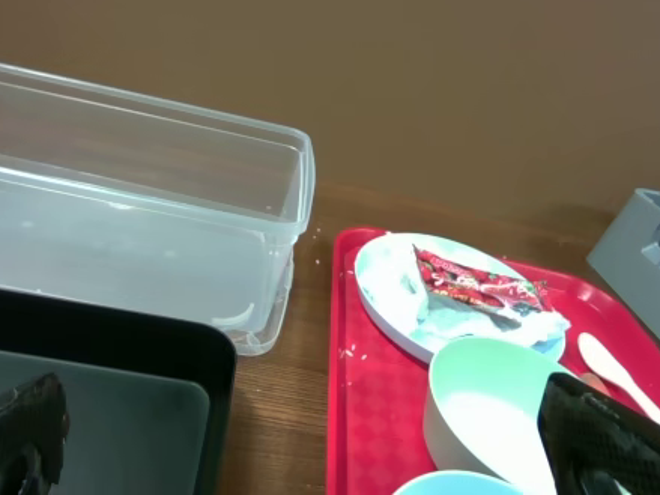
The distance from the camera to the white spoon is 0.406 m.
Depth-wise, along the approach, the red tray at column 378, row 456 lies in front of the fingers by 0.129 m.
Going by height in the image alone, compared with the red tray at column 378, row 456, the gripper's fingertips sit higher.
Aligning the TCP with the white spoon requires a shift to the right.
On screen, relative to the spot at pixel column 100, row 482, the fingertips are higher.
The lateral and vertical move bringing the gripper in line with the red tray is 0.043 m to the right and 0.179 m down.
